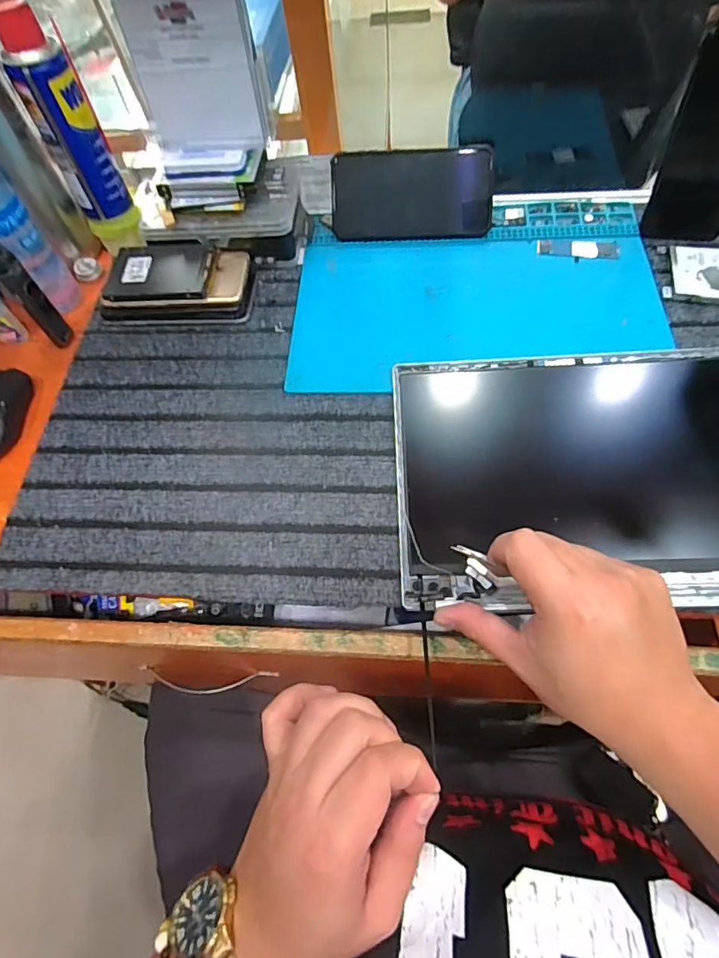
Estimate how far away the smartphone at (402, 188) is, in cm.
51.5
